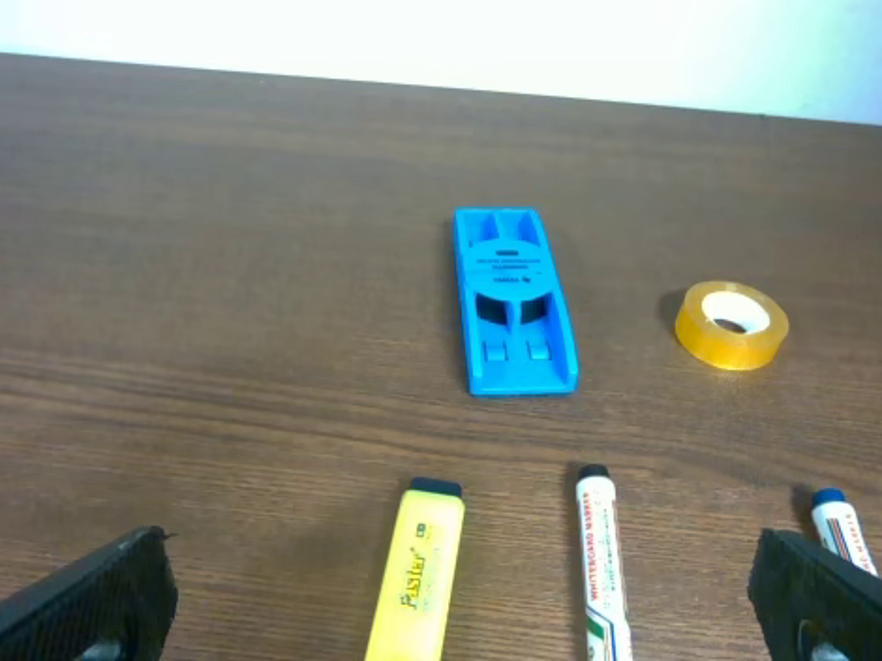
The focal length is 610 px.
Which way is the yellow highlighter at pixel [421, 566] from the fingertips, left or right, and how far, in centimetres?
About 1.8 centimetres left.
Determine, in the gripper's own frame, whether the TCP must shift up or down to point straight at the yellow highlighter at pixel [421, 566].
Go down.
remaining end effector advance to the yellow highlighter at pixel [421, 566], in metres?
Close to 0.099 metres.
